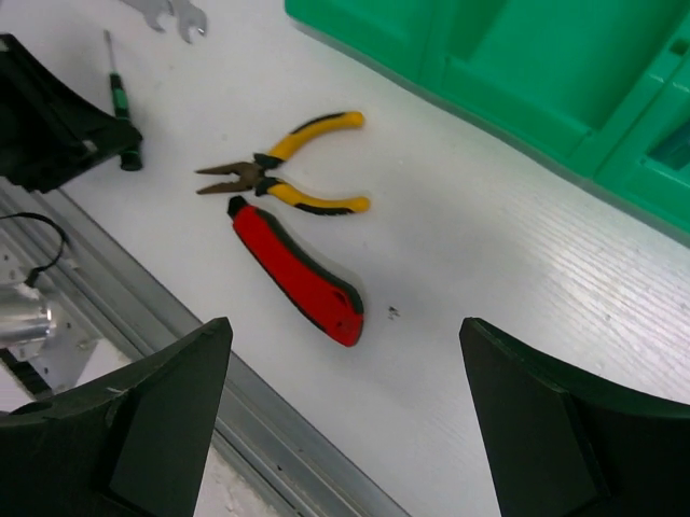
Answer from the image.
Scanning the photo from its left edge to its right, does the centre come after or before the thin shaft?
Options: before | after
after
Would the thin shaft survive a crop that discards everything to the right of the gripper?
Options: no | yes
yes
